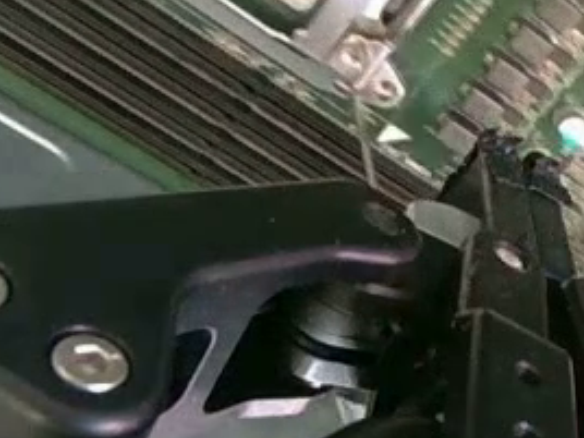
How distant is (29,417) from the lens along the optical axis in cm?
6.8

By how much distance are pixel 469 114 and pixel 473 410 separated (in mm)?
155

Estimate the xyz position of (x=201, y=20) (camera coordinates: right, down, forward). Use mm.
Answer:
(-22, -50, 228)

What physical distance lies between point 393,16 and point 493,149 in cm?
7.1

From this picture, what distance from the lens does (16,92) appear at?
0.811 feet

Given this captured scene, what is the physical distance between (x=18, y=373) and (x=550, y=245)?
0.087 meters

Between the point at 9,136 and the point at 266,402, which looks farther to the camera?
the point at 9,136

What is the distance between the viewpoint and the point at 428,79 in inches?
8.81

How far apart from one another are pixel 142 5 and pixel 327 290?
0.143 meters

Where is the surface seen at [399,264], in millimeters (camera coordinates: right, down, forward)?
(13, 6, 107)

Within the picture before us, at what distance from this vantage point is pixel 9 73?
0.799ft

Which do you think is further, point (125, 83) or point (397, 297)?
point (125, 83)

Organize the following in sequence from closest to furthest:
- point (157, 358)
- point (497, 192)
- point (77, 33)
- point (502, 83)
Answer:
1. point (157, 358)
2. point (497, 192)
3. point (502, 83)
4. point (77, 33)

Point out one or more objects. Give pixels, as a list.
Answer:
- thin wire lever (367, 142)

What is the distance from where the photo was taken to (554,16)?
0.666 ft

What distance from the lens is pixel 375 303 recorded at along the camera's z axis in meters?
0.108

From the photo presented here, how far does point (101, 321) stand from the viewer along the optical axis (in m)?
0.077

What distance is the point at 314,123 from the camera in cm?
23.5
